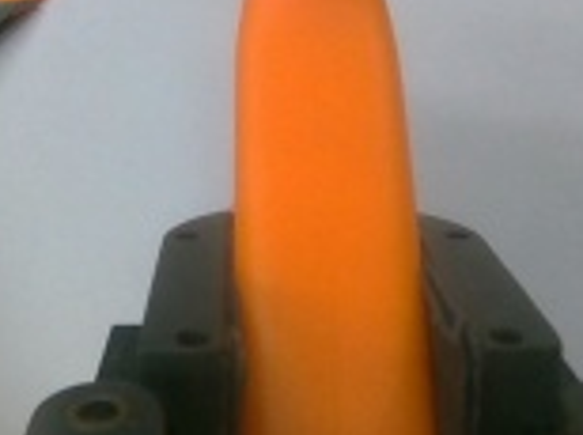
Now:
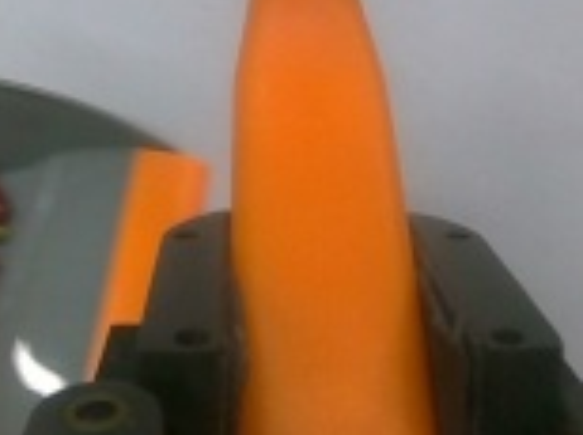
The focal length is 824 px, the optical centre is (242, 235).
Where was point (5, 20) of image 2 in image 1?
out of view
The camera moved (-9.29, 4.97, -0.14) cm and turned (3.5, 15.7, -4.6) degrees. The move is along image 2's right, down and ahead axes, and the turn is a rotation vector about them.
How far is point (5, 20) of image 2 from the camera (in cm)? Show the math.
Same point in image 1: out of view, so can't triangulate
Estimated depth: about 22.7 cm
